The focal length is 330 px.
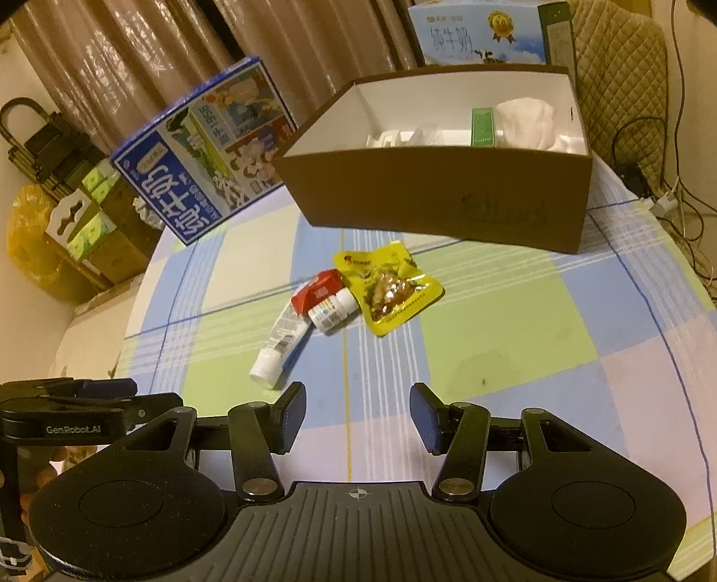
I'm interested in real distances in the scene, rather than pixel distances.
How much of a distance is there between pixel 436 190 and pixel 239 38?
4.759 ft

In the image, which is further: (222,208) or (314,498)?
(222,208)

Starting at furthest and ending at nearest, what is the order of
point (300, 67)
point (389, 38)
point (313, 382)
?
1. point (300, 67)
2. point (389, 38)
3. point (313, 382)

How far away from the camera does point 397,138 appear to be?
46.9cm

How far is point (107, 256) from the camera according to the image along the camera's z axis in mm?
1078

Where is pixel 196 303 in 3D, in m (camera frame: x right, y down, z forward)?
(-0.238, -0.010, 0.456)

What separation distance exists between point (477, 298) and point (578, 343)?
106 millimetres

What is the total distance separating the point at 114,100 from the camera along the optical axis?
115.9 centimetres

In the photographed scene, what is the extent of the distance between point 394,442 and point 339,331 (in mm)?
130

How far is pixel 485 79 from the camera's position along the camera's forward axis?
0.368 m

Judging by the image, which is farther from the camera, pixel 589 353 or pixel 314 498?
pixel 589 353

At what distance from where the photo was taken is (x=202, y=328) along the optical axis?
16.62 inches

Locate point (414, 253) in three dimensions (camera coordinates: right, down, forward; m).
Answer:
(0.063, -0.063, 0.367)

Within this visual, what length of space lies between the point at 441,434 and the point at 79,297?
1853 millimetres

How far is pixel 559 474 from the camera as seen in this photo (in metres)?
0.054

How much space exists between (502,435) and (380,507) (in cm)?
4.8

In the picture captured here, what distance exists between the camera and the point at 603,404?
0.673 feet

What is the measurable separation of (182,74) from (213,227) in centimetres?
131.5

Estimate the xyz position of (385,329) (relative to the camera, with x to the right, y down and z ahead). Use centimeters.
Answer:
(2.6, 1.9, 32.0)

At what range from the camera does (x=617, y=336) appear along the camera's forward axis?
22.8 cm

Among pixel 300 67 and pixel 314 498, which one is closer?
pixel 314 498

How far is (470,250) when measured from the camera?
0.341 metres

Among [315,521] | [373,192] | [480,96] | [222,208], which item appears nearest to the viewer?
[315,521]
